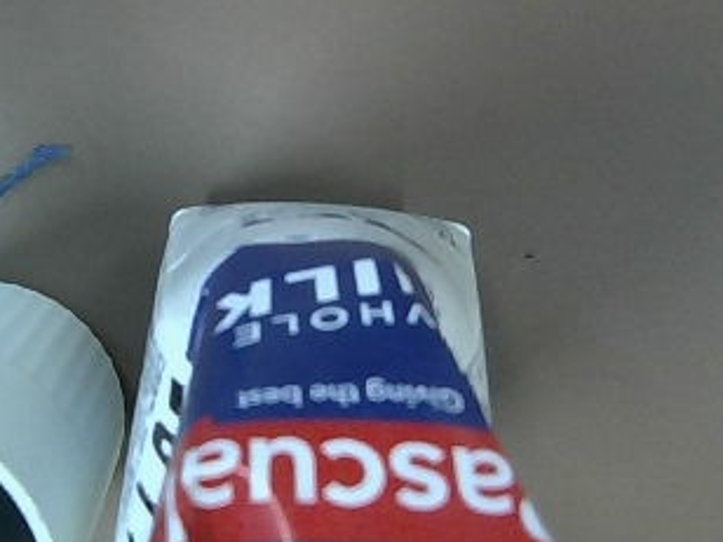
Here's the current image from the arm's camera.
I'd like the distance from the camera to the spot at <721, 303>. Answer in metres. 0.300 m.
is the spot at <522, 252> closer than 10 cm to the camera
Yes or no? No.
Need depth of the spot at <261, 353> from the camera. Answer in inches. 6.5 in.
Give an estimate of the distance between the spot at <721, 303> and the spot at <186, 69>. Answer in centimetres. 15.4 cm.
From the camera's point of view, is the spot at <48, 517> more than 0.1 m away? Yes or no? Yes.
